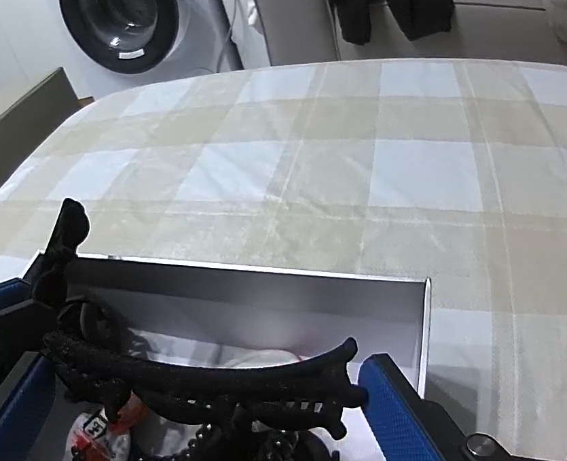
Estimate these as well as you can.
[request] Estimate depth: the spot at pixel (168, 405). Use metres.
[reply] 0.106 metres.
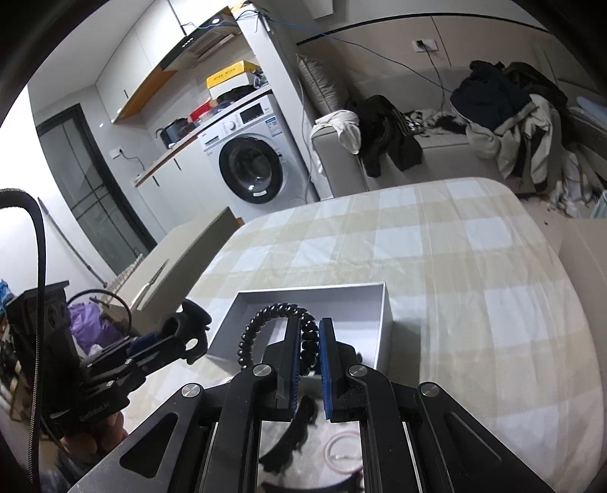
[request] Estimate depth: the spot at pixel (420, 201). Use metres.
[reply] 0.402 metres.
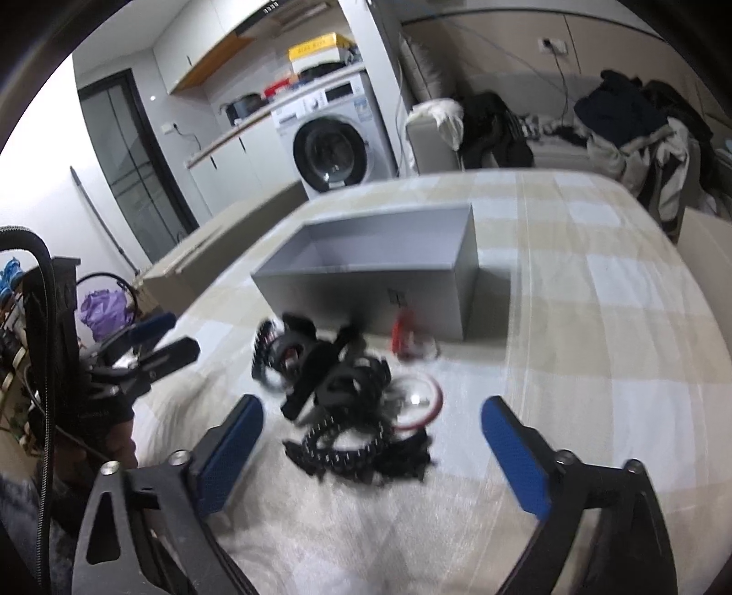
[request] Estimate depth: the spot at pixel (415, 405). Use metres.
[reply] 0.169 metres.
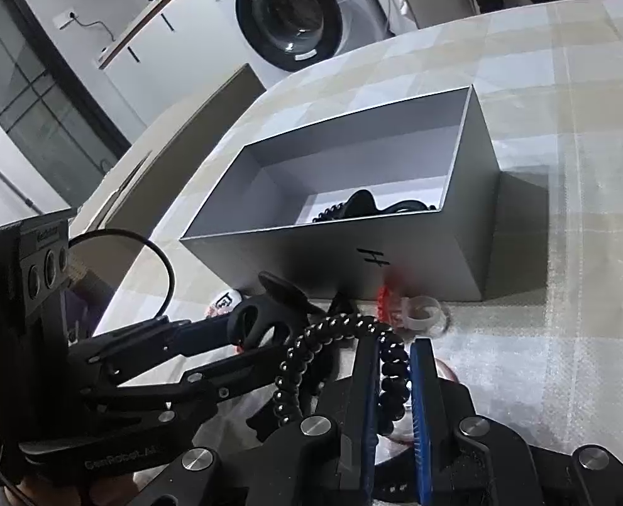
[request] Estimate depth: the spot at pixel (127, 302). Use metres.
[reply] 0.404 metres.
